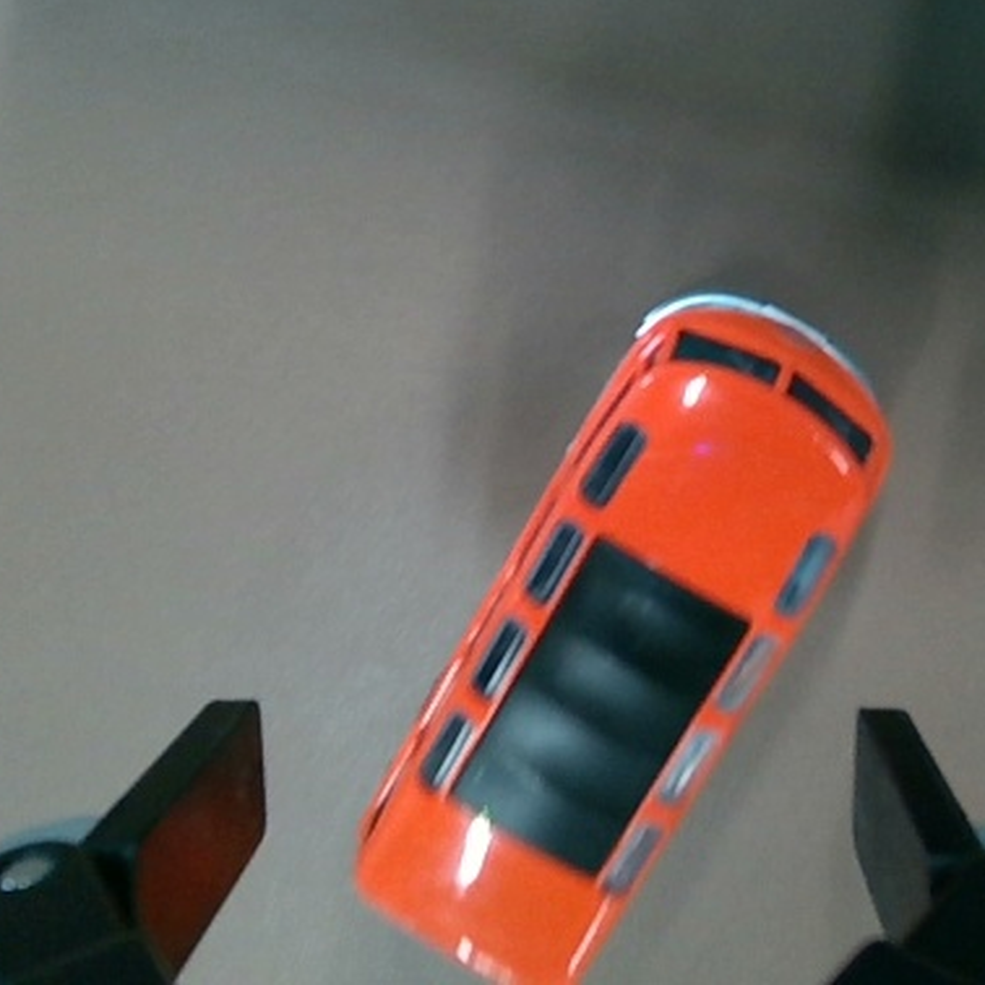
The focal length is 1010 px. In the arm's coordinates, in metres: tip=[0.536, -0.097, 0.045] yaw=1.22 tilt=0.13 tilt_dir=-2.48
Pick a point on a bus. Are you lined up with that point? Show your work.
Bus: at (629, 634)
Going straight down, the gripper lands at: (567, 730)
Gap right in the image: about 0.011 m
Gap up in the image: about 0.018 m
Image right, in the arm's axes = (cos(yaw), sin(yaw)) = (cos(1.22), sin(1.22)) = (0.344, 0.939)
Image up, in the arm's axes = (-sin(yaw), cos(yaw)) = (-0.939, 0.344)
Move = gap right * image right + gap up * image up = 0.011 * (0.344, 0.939) + 0.018 * (-0.939, 0.344) = (-0.013, 0.017) m
Target = tip + move = (0.536, -0.097) + (-0.013, 0.017) = (0.523, -0.080) m
Distance to move = sqrt((-0.013)^2 + 0.017^2) = 0.021 m
Lined up (within 0.02 m)? 0.021 >= 0.02, so no
